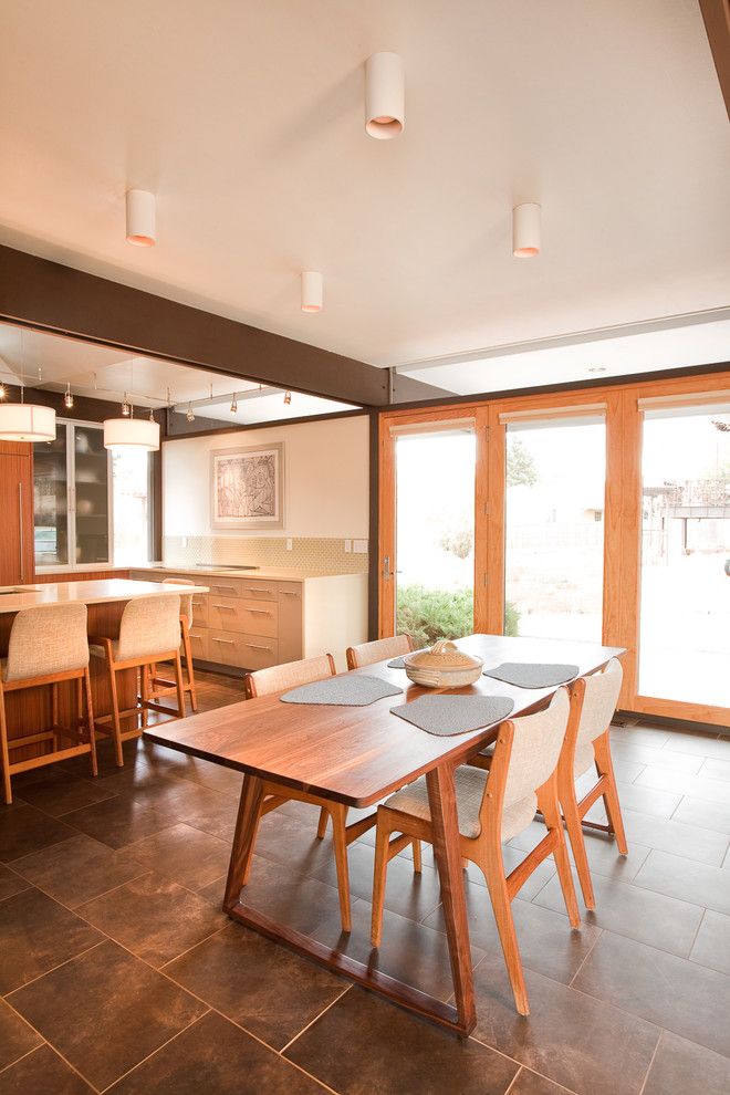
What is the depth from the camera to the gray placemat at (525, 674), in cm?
265.2
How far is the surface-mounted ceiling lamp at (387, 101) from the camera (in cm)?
182.5
